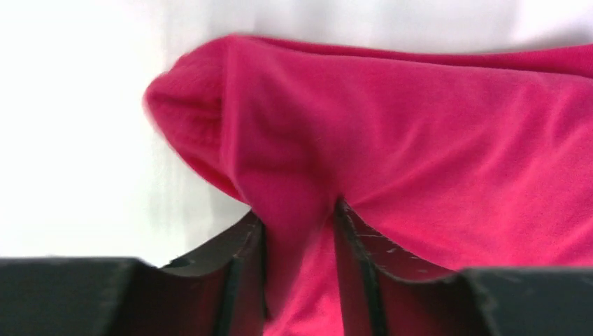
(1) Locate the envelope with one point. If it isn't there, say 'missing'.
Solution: missing
